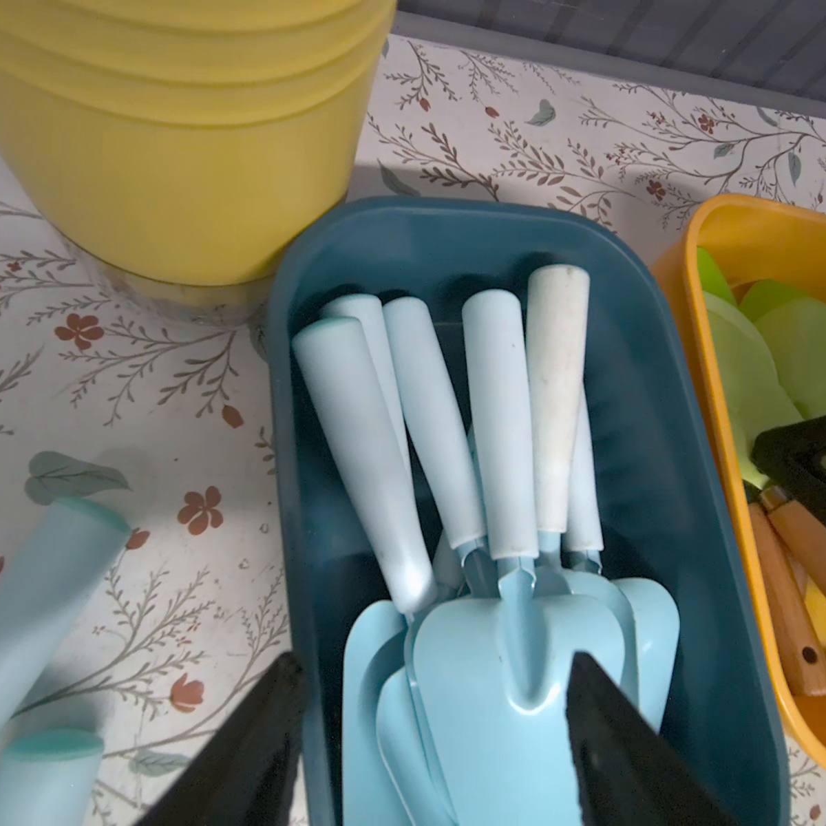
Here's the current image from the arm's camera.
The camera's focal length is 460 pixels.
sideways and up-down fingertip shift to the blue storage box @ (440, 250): 0 inches to the right / 2 inches up
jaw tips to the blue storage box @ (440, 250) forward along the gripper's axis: 5 inches
